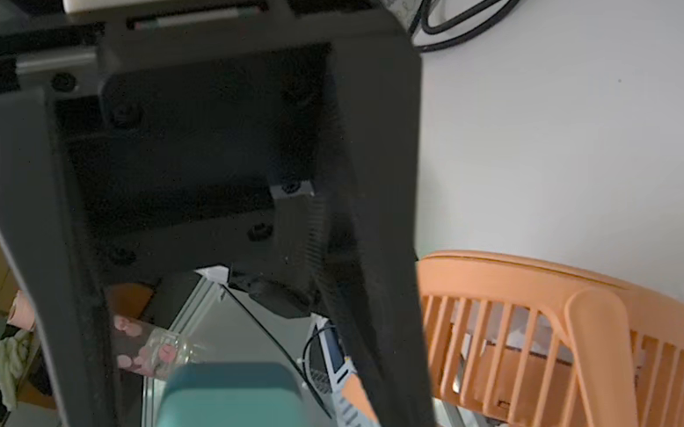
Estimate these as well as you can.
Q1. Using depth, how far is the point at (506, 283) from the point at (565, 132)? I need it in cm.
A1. 20.9 cm

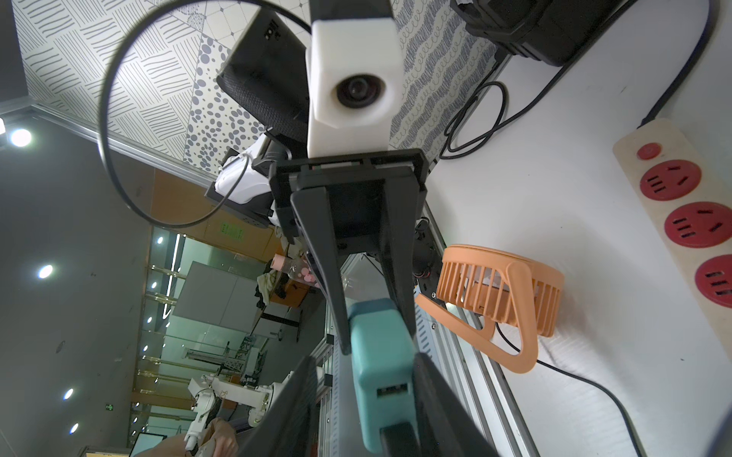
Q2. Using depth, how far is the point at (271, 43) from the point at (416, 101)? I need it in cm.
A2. 56.1 cm

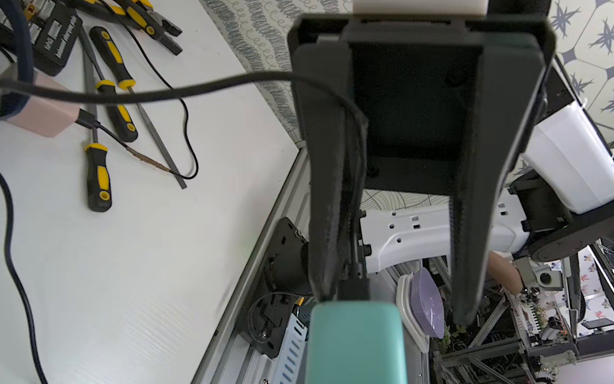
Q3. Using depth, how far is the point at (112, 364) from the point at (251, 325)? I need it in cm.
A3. 14.6 cm

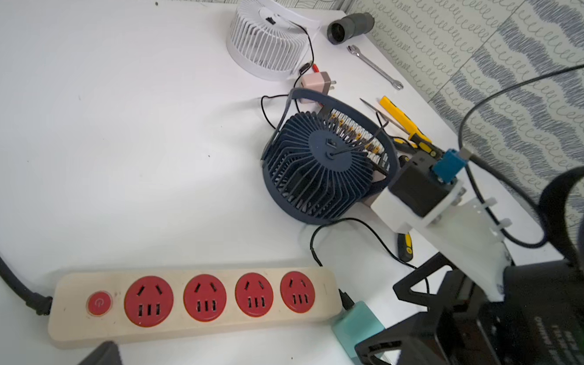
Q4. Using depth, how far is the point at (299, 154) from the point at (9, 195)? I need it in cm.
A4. 28.4 cm

